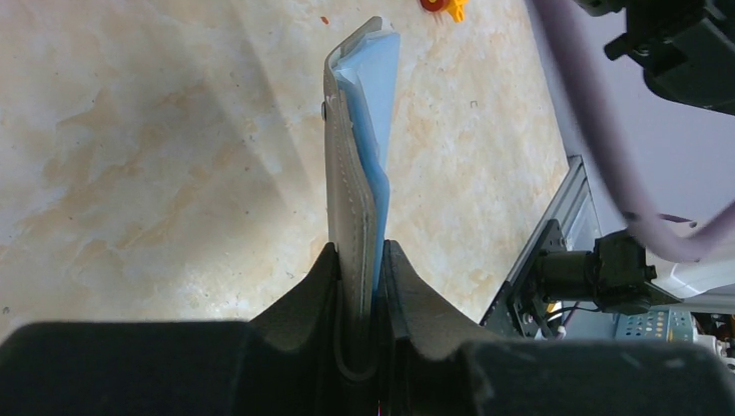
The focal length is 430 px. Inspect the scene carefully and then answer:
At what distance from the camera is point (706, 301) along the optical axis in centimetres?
66.5

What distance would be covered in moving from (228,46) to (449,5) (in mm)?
256

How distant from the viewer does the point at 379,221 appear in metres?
0.099

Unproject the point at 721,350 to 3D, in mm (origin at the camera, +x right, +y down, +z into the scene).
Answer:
(1013, 408, 1243)

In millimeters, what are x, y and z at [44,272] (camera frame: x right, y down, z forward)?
(-135, 27, 178)

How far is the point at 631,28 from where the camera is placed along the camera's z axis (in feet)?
0.684

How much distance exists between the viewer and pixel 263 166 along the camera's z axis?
266mm

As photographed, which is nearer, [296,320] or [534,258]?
[296,320]

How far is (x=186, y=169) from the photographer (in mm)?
229

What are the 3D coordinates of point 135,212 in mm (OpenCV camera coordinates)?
(-112, 2, 207)

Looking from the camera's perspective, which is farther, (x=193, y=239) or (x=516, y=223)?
(x=516, y=223)

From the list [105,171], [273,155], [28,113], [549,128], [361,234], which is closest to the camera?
[361,234]

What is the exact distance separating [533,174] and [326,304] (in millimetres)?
568

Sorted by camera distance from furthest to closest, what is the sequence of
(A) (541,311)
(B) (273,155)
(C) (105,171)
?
(A) (541,311), (B) (273,155), (C) (105,171)

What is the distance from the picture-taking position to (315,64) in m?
0.307

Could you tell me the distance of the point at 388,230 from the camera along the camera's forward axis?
351 mm

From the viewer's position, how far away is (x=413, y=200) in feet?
1.248

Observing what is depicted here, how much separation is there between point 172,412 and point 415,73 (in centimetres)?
40.1

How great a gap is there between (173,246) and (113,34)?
4.26 inches

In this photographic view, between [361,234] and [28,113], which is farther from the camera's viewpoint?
[28,113]

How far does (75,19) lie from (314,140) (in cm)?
15.0

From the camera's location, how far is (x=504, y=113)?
1.798 ft

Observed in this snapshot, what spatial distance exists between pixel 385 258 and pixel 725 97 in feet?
0.652
